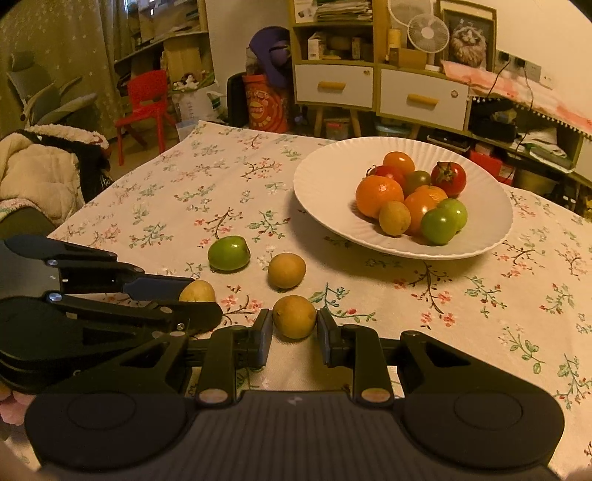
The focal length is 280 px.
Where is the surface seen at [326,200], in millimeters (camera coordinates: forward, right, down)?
(242, 29, -46)

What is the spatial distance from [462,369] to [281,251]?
0.19 meters

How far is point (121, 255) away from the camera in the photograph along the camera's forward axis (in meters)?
0.25

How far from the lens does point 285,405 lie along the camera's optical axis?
0.170ft

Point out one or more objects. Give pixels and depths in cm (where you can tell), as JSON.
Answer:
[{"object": "red chair", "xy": [143, 100], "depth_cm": 134.0}, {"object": "coat-covered seat", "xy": [41, 170]}]

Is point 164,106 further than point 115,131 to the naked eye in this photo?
No

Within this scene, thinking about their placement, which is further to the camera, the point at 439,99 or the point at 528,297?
the point at 439,99

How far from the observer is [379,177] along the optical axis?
22.2 cm

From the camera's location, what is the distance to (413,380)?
6.8 centimetres

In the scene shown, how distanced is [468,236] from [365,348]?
16.2cm

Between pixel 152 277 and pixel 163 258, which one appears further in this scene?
pixel 163 258

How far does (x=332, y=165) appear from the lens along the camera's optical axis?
28.4 cm

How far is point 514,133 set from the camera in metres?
0.74

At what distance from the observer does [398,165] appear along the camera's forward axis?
0.27 metres

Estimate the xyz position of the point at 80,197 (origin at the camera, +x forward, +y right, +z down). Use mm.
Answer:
(455, -461, -117)

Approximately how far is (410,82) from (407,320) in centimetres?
107.0

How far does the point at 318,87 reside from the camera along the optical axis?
3.524ft

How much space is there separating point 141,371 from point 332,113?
133.5 centimetres
